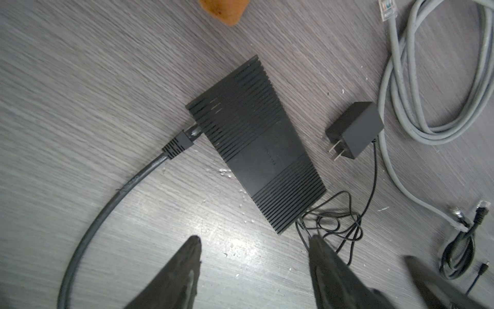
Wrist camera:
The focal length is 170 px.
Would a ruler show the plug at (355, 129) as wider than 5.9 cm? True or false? False
